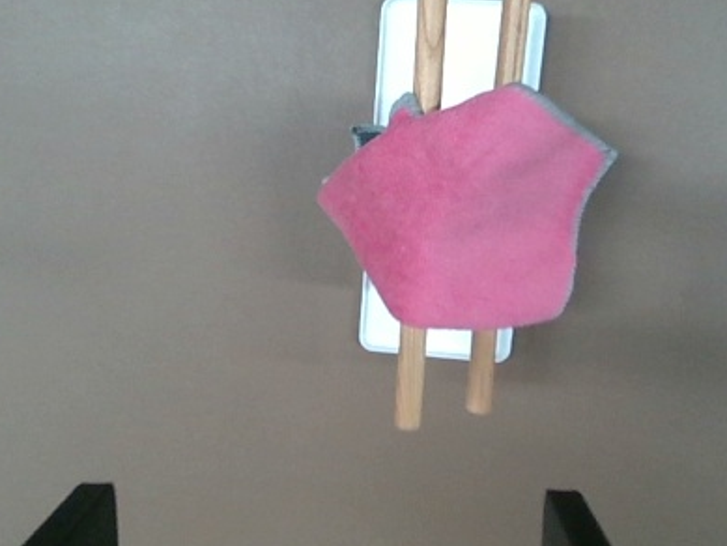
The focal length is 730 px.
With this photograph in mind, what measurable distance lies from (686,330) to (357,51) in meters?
0.295

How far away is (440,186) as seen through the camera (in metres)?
0.350

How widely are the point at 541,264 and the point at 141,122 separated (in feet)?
0.954

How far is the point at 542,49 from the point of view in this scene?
46.6cm

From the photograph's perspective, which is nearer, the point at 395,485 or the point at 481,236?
the point at 481,236

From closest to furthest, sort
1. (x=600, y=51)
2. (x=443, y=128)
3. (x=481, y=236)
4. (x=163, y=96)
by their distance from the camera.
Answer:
(x=443, y=128)
(x=481, y=236)
(x=600, y=51)
(x=163, y=96)

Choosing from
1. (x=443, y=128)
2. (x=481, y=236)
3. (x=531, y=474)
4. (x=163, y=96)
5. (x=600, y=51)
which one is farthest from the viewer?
(x=531, y=474)

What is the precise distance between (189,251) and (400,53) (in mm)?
202

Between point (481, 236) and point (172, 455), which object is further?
point (172, 455)

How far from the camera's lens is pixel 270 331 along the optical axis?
20.71 inches

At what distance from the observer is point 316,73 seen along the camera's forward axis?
48.4 centimetres

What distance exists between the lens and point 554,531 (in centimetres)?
14.2

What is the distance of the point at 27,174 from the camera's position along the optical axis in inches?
20.40

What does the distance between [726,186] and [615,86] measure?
9.9 centimetres

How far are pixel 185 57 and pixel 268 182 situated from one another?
10.1 cm

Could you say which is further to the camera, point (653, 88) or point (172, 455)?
point (172, 455)

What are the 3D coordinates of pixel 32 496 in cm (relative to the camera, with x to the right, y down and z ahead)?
(-25.9, 17.5, 57.3)

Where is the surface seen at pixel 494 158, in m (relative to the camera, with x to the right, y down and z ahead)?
(0.064, -0.056, 0.349)

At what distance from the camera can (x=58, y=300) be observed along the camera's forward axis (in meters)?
0.536

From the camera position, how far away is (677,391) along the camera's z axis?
0.506 meters

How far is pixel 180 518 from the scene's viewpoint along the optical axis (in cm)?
56.5

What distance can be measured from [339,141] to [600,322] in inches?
8.66

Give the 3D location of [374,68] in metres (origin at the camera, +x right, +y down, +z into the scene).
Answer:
(0.008, -0.136, 0.479)
